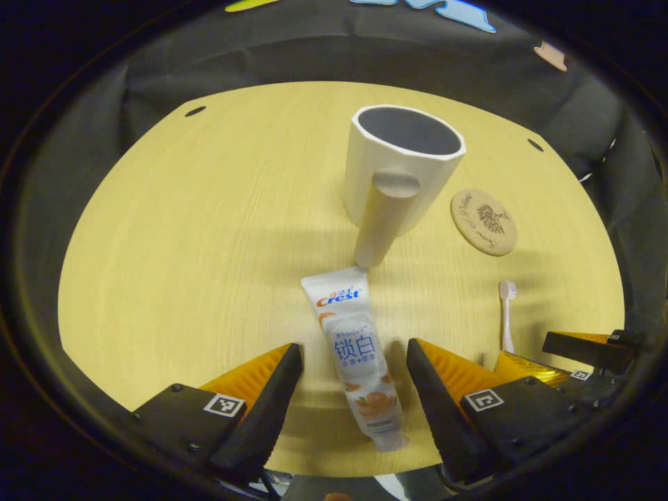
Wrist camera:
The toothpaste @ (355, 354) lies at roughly 131mm from the camera.
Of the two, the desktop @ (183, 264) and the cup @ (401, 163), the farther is the desktop.
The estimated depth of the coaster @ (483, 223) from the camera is 192mm.
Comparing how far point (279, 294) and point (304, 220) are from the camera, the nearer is point (279, 294).
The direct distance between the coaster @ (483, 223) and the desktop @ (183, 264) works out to 304mm.
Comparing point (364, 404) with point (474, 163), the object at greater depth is point (474, 163).
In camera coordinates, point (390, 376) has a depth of 136mm.
